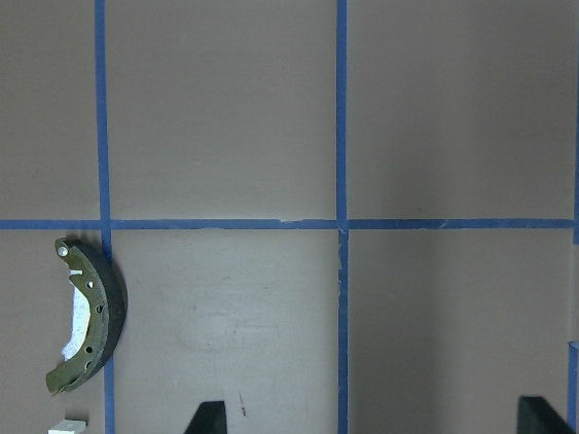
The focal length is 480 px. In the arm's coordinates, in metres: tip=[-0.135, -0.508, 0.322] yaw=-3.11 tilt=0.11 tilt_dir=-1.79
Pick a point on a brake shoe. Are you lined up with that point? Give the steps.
Brake shoe: pixel (97, 318)
Where the gripper would land: (338, 291)
Error right in the image ≈ -0.240 m
Error up in the image ≈ -0.019 m
Image right, in the arm's axes = (cos(yaw), sin(yaw)) = (cos(-3.11), sin(-3.11)) = (-1.000, -0.032)
Image up, in the arm's axes = (-sin(yaw), cos(yaw)) = (0.032, -1.000)
Move = error right · image right + error up · image up = -0.240 · (-1.000, -0.032) + (-0.019) · (0.032, -1.000) = (0.239, 0.027) m
New position = tip + move = (-0.135, -0.508) + (0.239, 0.027) = (0.104, -0.481) m
Length of the move = √(0.239² + 0.027²) = 0.241 m
Lined up (within 0.02 m)? 0.241 ≥ 0.02, so no
